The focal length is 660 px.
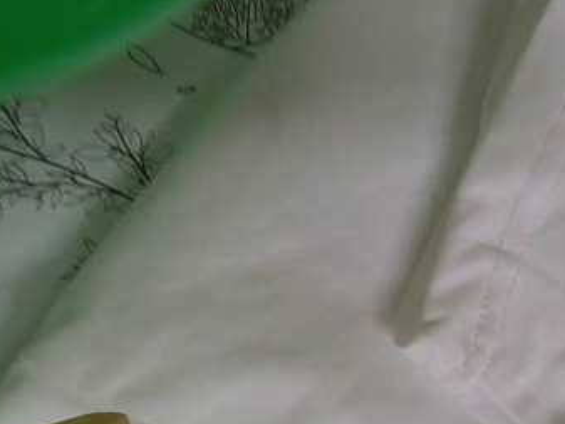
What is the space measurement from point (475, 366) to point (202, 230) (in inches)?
3.10

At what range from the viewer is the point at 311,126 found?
0.157 meters

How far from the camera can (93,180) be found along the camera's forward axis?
0.149 m

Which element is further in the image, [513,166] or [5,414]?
[513,166]

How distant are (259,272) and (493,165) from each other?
6.6 cm

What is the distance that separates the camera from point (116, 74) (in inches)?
5.86

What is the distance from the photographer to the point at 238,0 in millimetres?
153

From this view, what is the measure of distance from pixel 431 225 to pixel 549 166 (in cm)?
3.7

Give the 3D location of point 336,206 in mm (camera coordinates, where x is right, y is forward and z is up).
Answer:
(13, 159, 1)

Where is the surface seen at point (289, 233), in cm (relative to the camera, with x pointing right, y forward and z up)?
(0.2, 15.7, -0.5)

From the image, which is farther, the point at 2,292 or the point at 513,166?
the point at 513,166

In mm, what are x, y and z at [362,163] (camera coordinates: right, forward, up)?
(20, 159, 12)

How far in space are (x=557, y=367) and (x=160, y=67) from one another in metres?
0.128

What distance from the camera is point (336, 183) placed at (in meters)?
0.158

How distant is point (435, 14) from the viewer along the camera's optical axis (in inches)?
6.35

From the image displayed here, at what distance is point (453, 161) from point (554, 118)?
0.032 metres

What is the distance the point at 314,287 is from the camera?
6.25 inches

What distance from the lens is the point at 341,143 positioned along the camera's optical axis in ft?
0.519

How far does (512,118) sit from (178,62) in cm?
8.5

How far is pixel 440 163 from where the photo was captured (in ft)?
0.534
